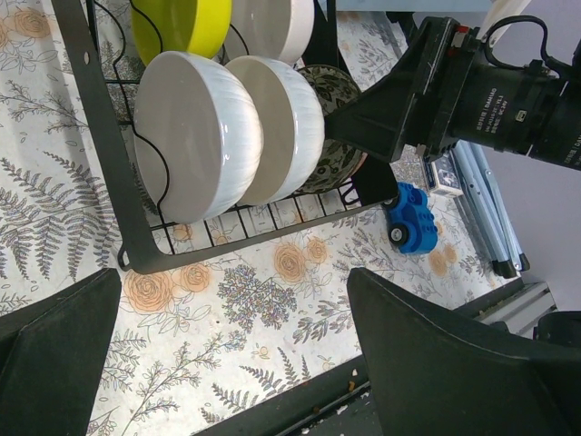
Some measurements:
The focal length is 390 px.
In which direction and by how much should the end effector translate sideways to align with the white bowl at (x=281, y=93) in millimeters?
30 mm right
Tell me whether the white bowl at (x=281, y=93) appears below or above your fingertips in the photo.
above
